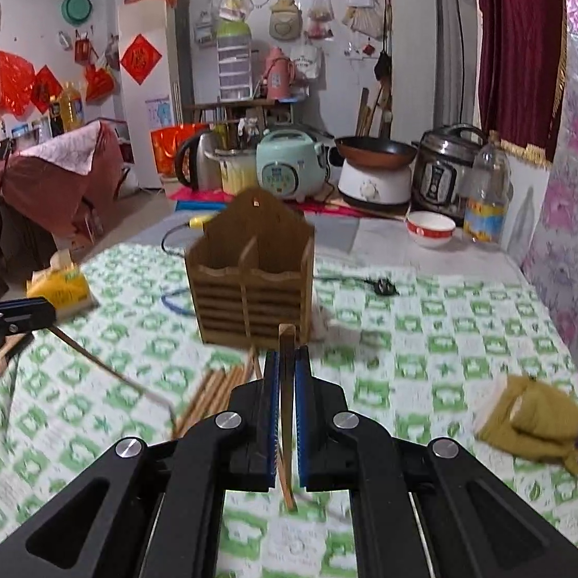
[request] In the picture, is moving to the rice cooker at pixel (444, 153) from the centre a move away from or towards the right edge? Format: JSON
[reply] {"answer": "towards"}
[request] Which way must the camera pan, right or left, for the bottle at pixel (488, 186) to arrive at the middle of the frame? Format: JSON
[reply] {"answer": "right"}
